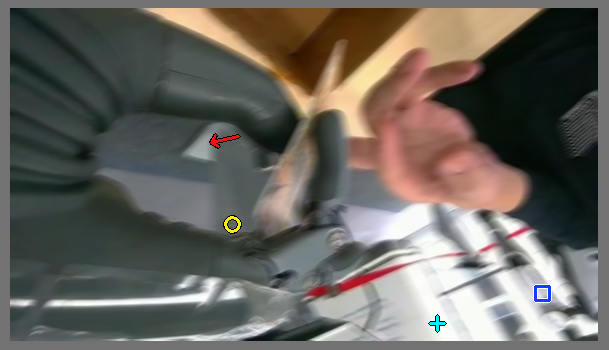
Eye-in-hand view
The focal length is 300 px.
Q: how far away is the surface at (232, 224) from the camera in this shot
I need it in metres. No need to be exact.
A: 1.3
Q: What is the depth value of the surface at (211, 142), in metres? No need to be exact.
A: 1.5
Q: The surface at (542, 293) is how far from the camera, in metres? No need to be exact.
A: 1.4
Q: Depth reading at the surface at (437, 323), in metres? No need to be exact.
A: 4.5
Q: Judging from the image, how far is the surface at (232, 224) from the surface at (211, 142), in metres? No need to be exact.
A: 0.5
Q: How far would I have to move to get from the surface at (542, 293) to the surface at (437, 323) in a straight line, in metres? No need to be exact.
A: 3.6
